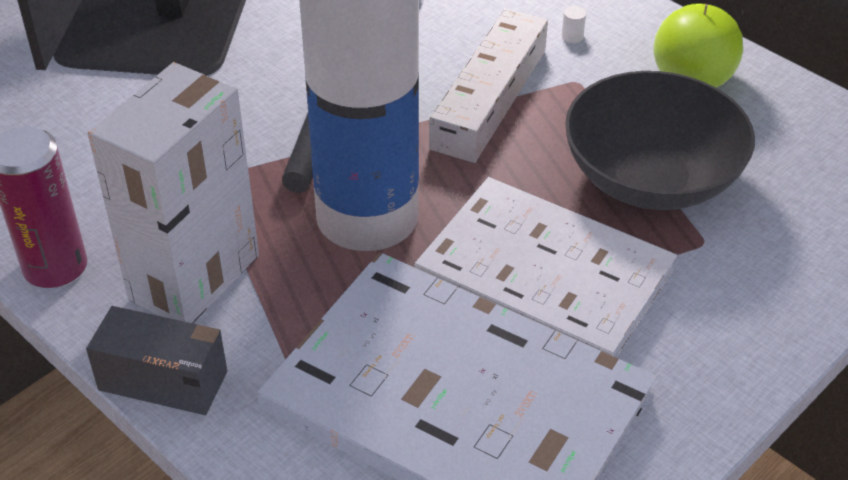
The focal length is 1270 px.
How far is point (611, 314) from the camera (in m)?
0.992
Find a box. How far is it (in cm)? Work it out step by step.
Location: (487, 85)
Opposite edges: (463, 68), (513, 100)
Size in pixels = √((513 − 463)² + (100 − 68)²) = 59 px
True size ≈ 5.6 cm
Distance from the camera = focal length × true size / size in pixels = 1270 × 5.6 / 59 = 120.5 cm
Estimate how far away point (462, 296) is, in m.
1.001
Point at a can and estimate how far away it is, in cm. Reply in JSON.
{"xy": [39, 209], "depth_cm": 96.6}
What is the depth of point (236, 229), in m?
1.008
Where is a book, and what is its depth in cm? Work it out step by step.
Location: (549, 265)
Opposite edges: (452, 219), (648, 307)
Size in pixels = √((648 − 452)² + (307 − 219)²) = 215 px
True size ≈ 18.0 cm
Distance from the camera = focal length × true size / size in pixels = 1270 × 18.0 / 215 = 106.3 cm
